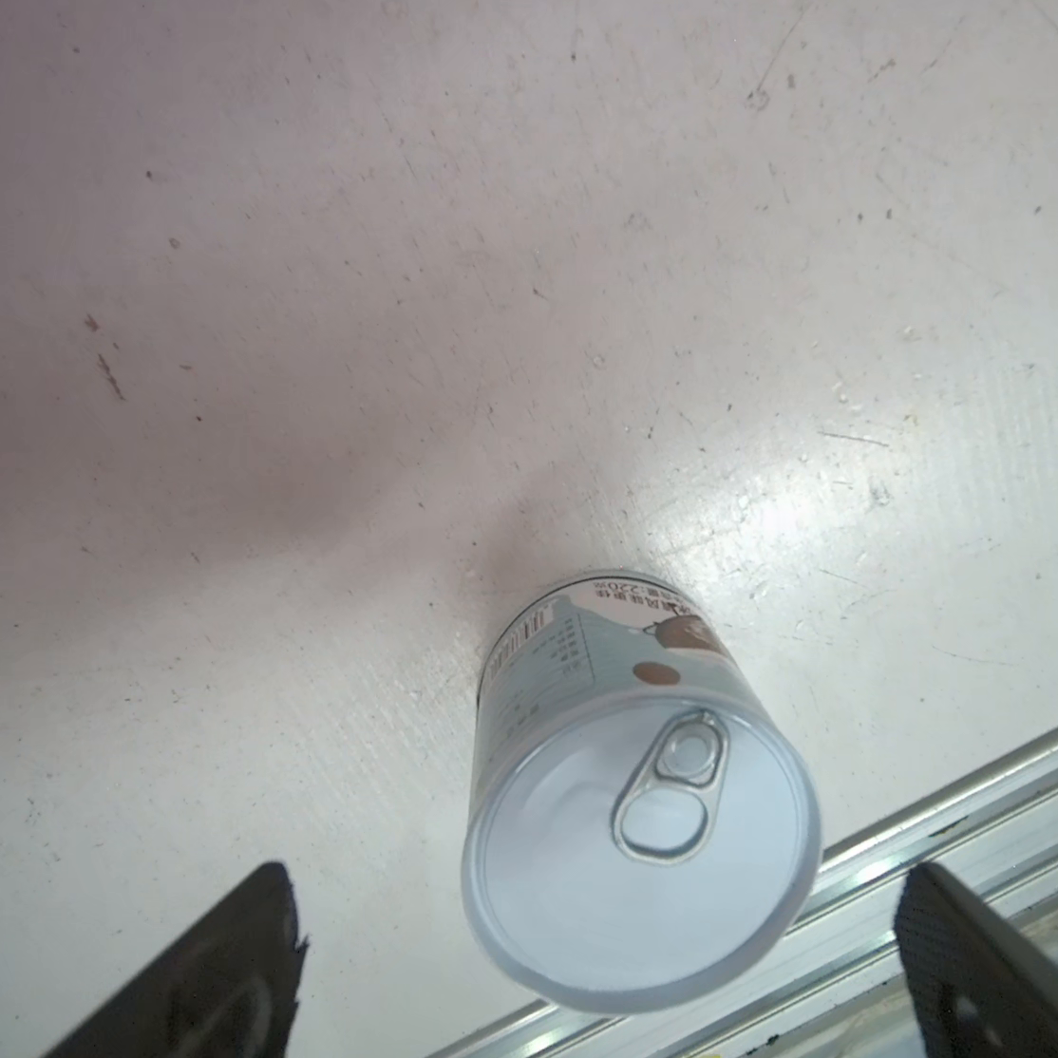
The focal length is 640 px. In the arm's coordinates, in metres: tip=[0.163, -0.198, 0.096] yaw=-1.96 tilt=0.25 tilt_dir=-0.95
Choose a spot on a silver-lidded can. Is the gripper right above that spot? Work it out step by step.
Silver-lidded can: at (639, 861)
Going straight down, the gripper lands at: (571, 781)
Gap right in the image ≈ 0.014 m
Gap up in the image ≈ -0.019 m
Image right, in the arm's axes = (cos(yaw), sin(yaw)) = (cos(-1.96), sin(-1.96)) = (-0.379, -0.925)
Image up, in the arm's axes = (-sin(yaw), cos(yaw)) = (0.925, -0.379)
Move = gap right × image right + gap up × image up = 0.014 × (-0.379, -0.925) + (-0.019) × (0.925, -0.379) = (-0.023, -0.006) m
Goal = tip + move = (0.163, -0.198) + (-0.023, -0.006) = (0.140, -0.204) m
Length of the move = √((-0.023)² + (-0.006)²) = 0.024 m
Lined up (within 0.02 m)? 0.024 ≥ 0.02, so no
